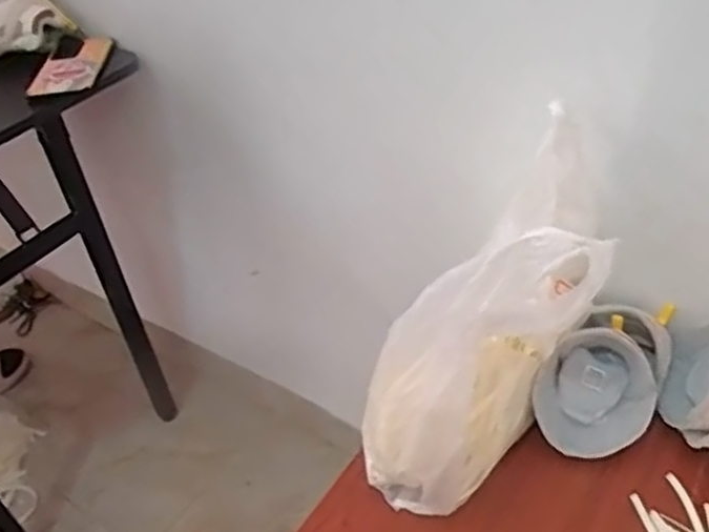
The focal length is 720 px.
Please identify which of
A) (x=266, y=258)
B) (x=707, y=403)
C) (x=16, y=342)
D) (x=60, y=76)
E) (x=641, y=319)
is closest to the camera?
(x=707, y=403)

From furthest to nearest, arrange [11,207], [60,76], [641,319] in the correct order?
1. [11,207]
2. [60,76]
3. [641,319]

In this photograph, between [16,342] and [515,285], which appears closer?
[515,285]

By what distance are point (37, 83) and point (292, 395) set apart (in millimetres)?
781

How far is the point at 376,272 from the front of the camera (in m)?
1.459

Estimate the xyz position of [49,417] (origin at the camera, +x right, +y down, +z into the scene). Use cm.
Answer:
(-64.3, 32.0, 155.0)

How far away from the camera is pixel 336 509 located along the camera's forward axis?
0.681m

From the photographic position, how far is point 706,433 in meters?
0.652

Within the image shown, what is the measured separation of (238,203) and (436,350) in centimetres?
82.5

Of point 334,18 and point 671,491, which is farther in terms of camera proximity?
point 334,18

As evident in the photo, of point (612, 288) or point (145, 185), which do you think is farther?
point (145, 185)

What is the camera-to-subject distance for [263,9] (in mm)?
1075

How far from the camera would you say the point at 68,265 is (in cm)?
172.6

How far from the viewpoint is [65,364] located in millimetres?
1697

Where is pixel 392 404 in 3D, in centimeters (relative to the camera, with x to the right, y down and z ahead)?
(3.3, 12.2, 63.7)

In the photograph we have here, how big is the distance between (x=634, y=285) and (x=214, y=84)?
2.340ft

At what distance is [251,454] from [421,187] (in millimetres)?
611

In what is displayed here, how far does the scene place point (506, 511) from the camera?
0.671 meters

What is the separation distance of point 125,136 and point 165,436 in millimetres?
642

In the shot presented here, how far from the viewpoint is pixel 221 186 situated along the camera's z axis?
4.273 ft

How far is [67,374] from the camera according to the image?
1.670m

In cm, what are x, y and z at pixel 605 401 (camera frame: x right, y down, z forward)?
(24.9, 13.4, 71.1)

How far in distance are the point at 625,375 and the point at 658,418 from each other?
5.1cm
